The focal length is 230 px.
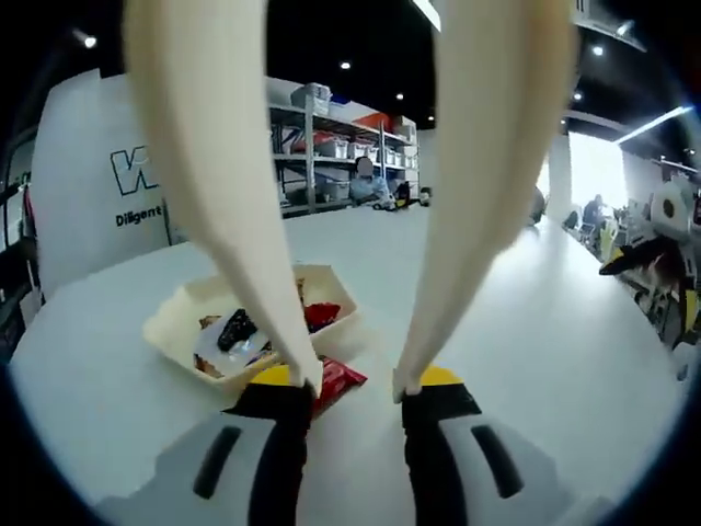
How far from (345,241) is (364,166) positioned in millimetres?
2021

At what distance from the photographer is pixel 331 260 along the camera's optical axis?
1.349 ft

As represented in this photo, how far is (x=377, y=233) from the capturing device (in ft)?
2.002

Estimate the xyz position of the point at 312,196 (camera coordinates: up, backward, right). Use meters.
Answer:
(0.715, -2.374, -0.453)

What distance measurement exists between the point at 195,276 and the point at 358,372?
0.351 metres

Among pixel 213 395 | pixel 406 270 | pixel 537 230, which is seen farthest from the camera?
pixel 537 230

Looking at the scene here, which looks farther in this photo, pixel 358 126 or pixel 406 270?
pixel 358 126

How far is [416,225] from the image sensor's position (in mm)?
724

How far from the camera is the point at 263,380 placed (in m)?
0.085

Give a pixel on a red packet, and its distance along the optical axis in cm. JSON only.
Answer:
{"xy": [337, 380], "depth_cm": 12.8}

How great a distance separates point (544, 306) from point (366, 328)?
0.222 meters

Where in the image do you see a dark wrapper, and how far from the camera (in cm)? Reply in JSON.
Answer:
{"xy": [237, 329], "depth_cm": 14.9}

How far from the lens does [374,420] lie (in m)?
0.115

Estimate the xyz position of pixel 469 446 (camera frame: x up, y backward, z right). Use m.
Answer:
(-0.047, -0.040, 0.029)

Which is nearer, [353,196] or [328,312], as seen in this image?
[328,312]

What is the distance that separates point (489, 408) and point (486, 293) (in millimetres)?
183

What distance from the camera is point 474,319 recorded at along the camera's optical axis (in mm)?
209

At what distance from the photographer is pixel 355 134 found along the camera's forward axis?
3095 millimetres

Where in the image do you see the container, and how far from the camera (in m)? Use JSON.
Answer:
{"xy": [173, 334], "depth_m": 0.155}

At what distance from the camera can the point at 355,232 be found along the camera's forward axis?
2.079 feet
